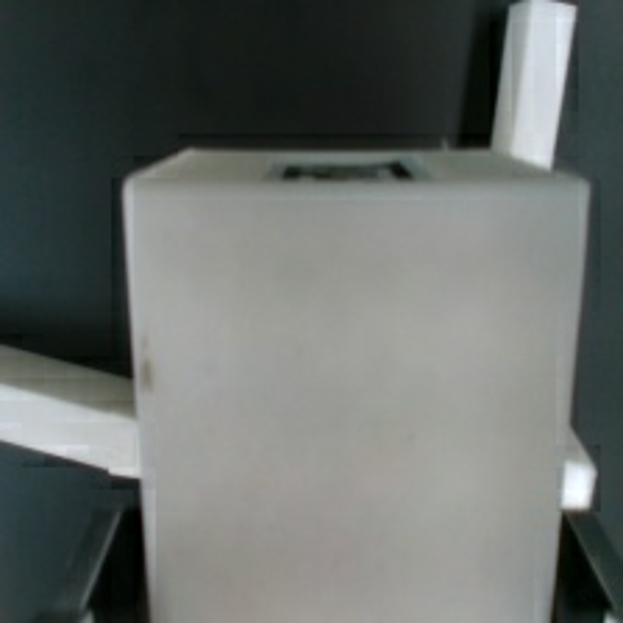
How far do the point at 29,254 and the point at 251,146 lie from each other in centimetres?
14.4

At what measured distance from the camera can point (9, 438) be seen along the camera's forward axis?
252 millimetres

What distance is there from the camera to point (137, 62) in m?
0.248

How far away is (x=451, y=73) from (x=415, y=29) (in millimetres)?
24

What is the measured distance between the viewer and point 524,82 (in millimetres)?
212

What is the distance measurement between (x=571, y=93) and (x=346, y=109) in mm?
122

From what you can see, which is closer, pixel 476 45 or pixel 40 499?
pixel 476 45

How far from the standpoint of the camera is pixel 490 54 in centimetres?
23.9

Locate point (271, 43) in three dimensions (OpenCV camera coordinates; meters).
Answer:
(-0.025, -0.082, 0.243)

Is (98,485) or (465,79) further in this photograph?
(98,485)

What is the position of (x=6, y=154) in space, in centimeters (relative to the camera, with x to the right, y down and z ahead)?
(-18.4, -5.1, 26.2)

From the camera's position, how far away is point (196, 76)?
247 mm

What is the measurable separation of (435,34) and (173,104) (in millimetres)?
147

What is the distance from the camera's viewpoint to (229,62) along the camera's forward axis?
246mm

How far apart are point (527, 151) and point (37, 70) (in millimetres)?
268

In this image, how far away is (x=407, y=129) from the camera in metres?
0.247

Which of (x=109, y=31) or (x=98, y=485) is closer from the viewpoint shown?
(x=109, y=31)

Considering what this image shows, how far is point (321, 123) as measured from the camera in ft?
0.814

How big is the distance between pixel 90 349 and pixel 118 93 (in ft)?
0.301

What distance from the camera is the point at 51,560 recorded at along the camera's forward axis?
0.299 m

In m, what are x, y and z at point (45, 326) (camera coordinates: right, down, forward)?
(-0.169, 0.007, 0.277)
